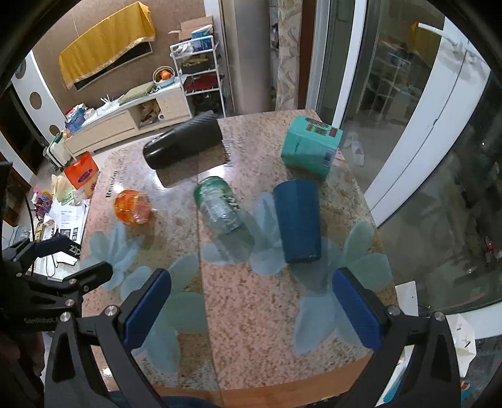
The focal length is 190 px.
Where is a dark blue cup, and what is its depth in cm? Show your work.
Position in the image: (298, 219)
Edges: (278, 224), (320, 218)
Apparent span = √((320 - 278)² + (224 - 218)²) = 42 px
Real span ≈ 6.3 cm
Distance from the camera = focal length · real span / apparent span = 190 · 6.3 / 42 = 28.5 cm
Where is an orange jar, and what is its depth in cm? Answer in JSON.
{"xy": [131, 207], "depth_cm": 29.5}
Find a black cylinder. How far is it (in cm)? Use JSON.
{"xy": [183, 144], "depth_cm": 36.8}
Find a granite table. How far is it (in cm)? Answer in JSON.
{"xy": [251, 329], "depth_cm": 25.4}
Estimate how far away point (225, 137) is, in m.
0.439
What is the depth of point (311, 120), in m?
0.311
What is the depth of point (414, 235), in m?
0.980
